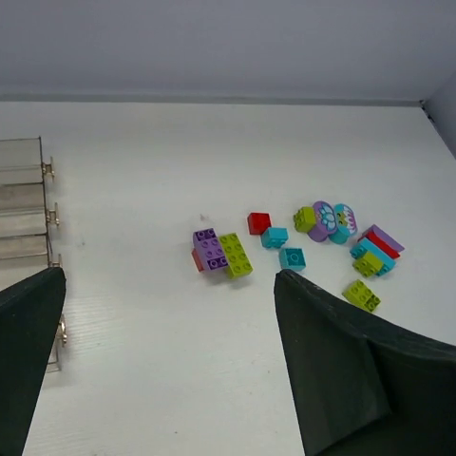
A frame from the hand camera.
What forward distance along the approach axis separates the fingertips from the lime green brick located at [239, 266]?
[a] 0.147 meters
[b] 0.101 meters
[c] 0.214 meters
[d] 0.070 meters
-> c
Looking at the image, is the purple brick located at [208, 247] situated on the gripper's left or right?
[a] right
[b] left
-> a
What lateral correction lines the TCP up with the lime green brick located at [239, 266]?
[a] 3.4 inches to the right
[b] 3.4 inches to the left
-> a
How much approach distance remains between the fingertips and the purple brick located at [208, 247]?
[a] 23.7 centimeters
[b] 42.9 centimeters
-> a
